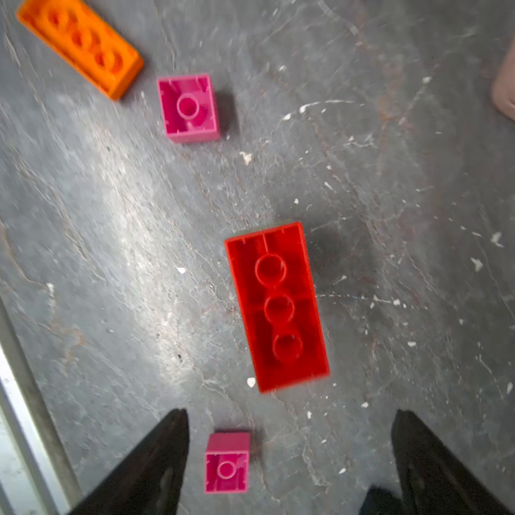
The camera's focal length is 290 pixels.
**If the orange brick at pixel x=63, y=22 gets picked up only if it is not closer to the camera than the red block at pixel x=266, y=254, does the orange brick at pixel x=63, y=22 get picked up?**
Yes

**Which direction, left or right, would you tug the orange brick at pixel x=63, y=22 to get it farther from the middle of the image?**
Left

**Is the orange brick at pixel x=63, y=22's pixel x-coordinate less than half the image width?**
Yes

